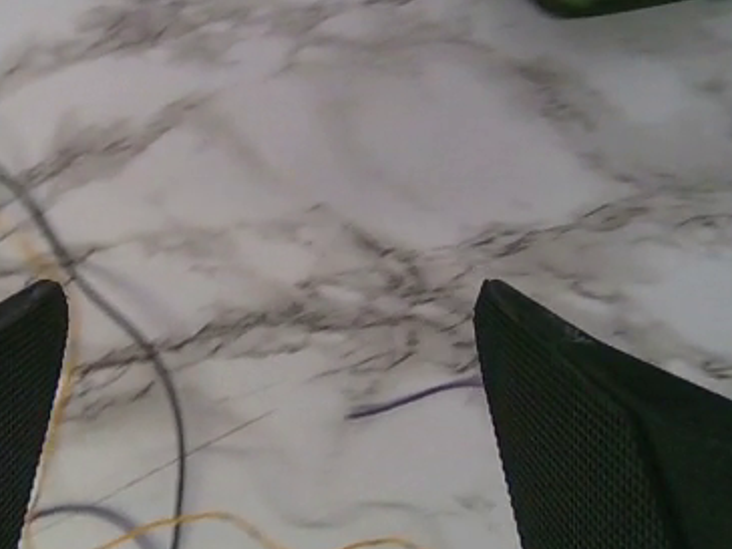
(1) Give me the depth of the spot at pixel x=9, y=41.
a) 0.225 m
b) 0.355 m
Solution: b
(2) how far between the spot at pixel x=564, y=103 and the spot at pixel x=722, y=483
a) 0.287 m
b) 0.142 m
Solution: a
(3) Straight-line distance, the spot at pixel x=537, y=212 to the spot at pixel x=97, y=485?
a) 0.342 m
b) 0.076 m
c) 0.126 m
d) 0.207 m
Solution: d
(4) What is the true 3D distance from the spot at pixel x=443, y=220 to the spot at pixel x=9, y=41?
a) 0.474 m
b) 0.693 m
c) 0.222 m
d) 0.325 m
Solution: c
